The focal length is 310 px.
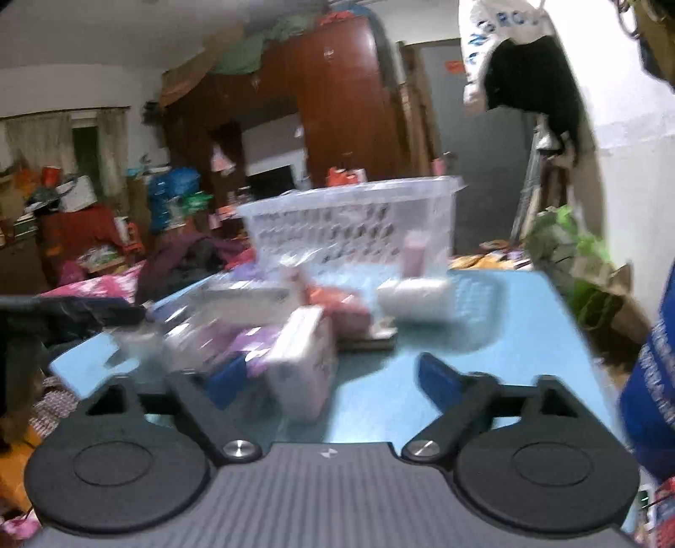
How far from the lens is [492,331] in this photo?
0.854 ft

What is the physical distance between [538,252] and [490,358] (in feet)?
2.412

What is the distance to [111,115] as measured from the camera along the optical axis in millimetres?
2739

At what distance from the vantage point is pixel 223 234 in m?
3.137

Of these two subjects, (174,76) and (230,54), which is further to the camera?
(174,76)

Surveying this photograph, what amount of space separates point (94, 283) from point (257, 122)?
94.50 inches

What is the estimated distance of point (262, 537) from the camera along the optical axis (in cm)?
3.6

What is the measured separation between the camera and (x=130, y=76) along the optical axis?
2790 millimetres

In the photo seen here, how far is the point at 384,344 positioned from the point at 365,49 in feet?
8.411

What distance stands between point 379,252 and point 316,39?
8.791 feet

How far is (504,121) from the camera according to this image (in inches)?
79.58

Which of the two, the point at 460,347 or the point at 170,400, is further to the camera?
the point at 460,347

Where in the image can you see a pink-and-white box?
[301,363]

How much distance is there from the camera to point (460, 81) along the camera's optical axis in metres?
2.035

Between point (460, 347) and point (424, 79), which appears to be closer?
point (460, 347)

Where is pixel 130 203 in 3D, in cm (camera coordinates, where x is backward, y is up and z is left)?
(-313.0, 94.3, 246.0)

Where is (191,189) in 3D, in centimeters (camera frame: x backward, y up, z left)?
(-295.4, 96.9, 149.6)

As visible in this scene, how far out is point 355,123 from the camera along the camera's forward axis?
2.255 metres
